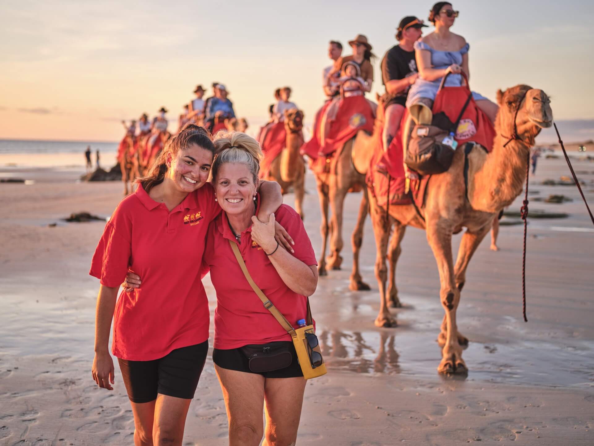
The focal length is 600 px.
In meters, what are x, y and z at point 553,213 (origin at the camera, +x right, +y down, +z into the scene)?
(7.24, -0.28, 17.02)

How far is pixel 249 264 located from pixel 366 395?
7.45 ft

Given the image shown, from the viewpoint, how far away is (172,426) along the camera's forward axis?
315 cm

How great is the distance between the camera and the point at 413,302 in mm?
8180

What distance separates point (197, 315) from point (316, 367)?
731mm

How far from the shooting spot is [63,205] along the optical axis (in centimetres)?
2025

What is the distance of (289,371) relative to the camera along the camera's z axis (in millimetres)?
3191

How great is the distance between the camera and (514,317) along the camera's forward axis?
23.9 feet

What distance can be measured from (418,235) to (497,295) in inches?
225

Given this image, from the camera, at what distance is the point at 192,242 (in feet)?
10.8

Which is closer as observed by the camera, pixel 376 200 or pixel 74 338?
pixel 74 338

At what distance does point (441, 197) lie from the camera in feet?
19.9

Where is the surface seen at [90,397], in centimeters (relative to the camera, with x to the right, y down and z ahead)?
(-164, 139, 480)

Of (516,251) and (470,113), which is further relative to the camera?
(516,251)

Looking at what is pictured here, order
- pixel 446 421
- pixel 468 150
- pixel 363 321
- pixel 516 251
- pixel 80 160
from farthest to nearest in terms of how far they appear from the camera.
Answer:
pixel 80 160
pixel 516 251
pixel 363 321
pixel 468 150
pixel 446 421

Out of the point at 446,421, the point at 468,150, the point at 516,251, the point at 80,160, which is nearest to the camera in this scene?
the point at 446,421

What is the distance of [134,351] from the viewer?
10.7 ft

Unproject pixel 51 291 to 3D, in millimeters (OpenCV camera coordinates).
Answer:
(-3287, 919, 8062)

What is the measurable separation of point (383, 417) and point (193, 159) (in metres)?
2.50

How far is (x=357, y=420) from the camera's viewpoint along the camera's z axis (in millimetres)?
4457

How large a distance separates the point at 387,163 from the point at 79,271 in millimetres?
5272

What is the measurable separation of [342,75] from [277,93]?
6.42 m

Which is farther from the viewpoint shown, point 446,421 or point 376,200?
point 376,200
